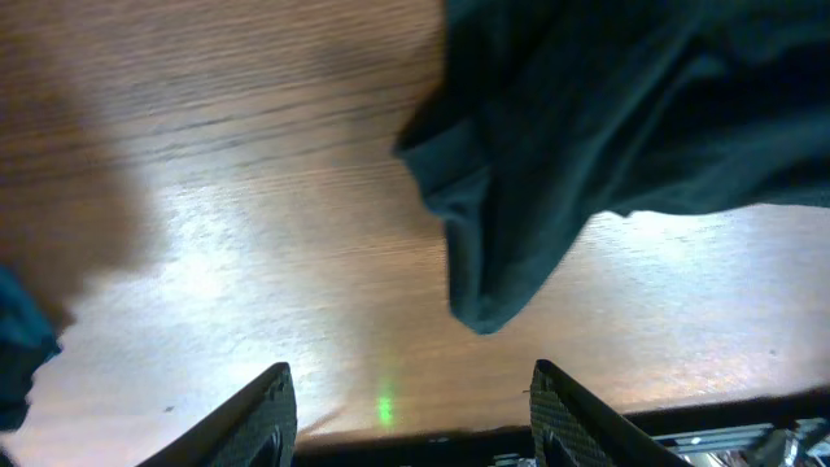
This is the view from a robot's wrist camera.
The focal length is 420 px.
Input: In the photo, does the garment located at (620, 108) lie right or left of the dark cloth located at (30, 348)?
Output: right
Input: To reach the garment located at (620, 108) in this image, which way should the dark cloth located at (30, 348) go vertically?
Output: up
